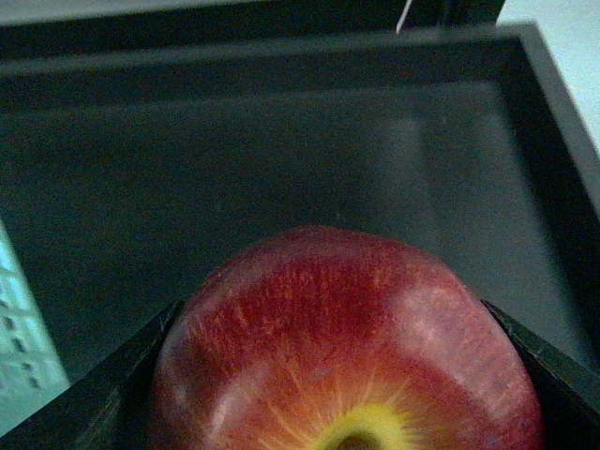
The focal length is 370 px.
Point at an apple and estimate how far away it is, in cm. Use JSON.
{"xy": [332, 337], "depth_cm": 5.7}
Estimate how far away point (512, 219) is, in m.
0.408
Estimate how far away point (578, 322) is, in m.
0.349
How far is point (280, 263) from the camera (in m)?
0.064
